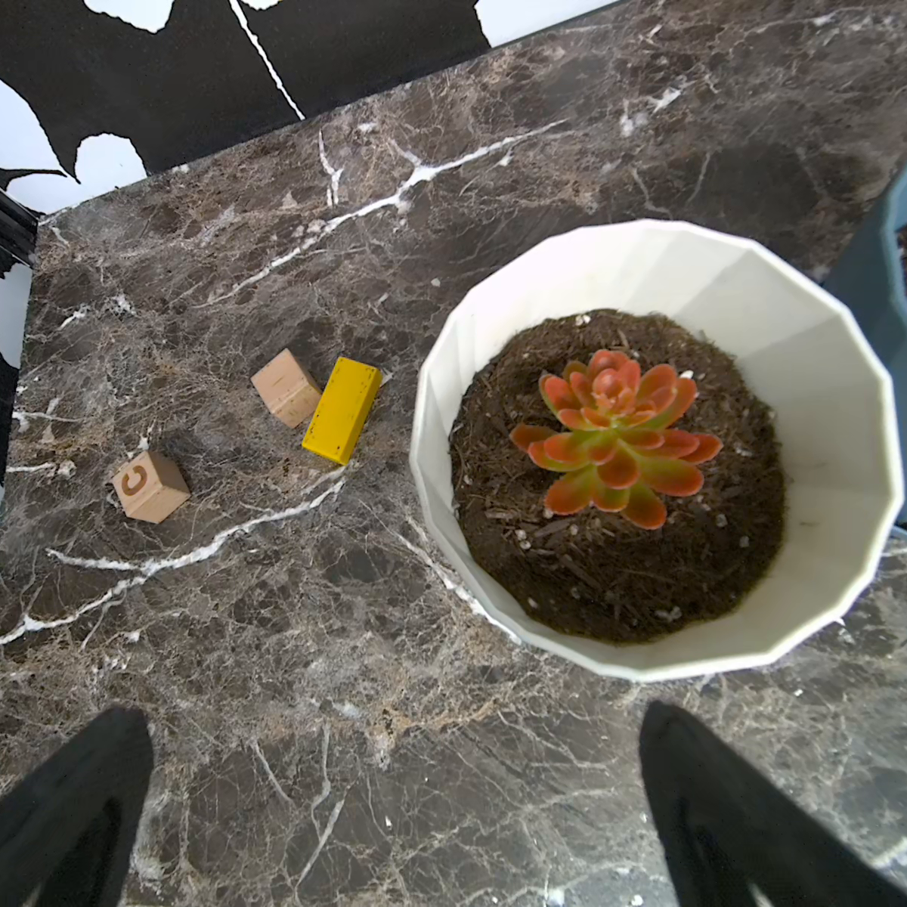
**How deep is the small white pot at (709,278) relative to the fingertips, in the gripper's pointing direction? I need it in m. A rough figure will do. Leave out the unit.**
0.12

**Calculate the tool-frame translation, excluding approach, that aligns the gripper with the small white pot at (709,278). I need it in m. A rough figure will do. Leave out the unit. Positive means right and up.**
[0.11, 0.05]

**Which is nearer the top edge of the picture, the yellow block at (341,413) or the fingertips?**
the yellow block at (341,413)

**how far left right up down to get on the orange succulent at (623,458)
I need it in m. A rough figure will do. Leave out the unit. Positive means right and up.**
[0.08, 0.01]

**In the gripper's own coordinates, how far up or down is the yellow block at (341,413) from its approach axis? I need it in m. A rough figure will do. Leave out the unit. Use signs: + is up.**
-0.04

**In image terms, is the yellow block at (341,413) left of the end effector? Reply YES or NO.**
YES

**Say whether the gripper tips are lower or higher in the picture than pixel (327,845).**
higher

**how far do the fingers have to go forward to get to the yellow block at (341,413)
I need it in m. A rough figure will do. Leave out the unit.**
0.22

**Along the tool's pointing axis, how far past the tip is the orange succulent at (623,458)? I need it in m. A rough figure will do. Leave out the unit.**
0.09

